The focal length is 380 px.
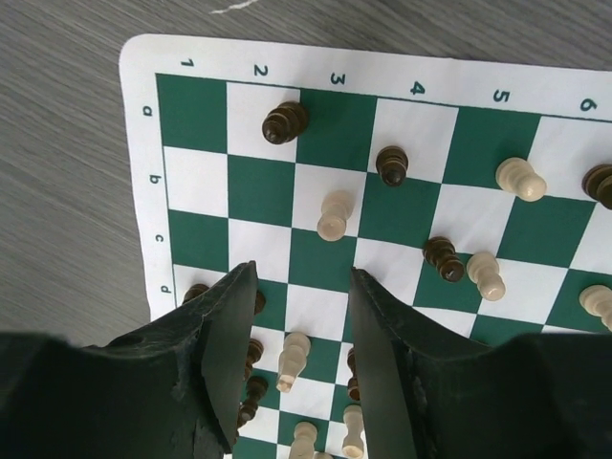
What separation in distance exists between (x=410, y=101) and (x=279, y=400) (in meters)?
0.215

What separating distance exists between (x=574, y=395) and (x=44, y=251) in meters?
0.294

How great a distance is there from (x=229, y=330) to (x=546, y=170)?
162 mm

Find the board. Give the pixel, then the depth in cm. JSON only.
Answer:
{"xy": [196, 113], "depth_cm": 19.1}

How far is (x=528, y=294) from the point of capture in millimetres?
202

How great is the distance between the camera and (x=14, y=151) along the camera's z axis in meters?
0.220

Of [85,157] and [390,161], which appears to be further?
[85,157]

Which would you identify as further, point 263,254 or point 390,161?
point 263,254

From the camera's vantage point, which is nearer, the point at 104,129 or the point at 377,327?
the point at 377,327

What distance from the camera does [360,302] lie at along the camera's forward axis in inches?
4.33

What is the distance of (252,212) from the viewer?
0.686 ft

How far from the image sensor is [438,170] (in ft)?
0.600

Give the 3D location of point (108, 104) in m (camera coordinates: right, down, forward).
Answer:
(-0.106, -0.066, 0.198)

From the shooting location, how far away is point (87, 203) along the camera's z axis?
22.6 centimetres

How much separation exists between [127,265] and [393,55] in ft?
0.653

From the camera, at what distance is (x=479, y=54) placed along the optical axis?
16.1cm

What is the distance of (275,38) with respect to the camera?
0.563 ft

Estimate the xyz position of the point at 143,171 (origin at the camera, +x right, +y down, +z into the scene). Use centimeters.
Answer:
(-9.2, -3.2, 21.0)
